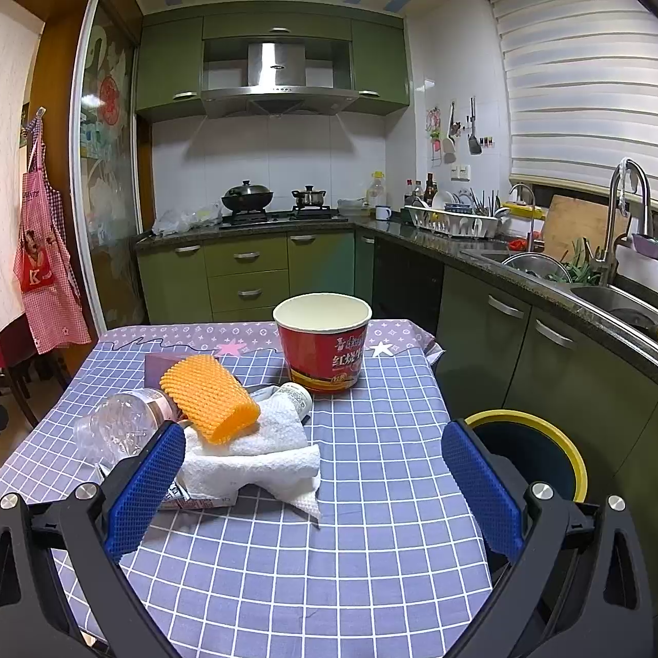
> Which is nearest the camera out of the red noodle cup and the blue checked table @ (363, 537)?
the blue checked table
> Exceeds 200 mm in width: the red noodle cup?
no
